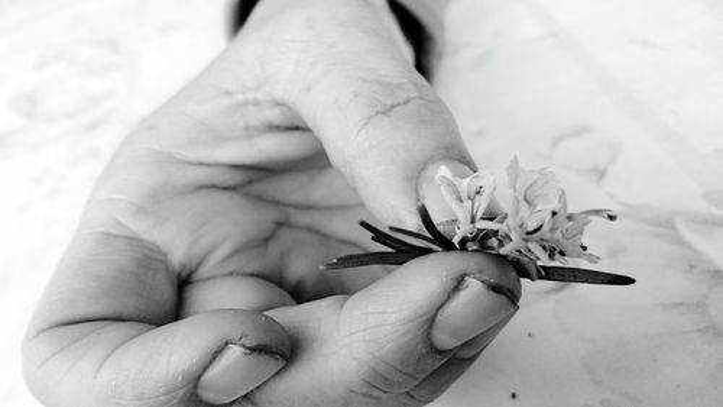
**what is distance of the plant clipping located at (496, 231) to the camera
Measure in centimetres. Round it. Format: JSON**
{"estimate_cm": 19}

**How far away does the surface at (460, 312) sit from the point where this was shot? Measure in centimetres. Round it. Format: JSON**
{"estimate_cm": 19}

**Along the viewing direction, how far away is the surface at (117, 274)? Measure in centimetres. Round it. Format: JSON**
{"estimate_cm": 24}

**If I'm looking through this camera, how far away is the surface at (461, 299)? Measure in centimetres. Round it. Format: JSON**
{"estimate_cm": 19}

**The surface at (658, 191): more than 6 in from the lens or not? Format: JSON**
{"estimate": true}

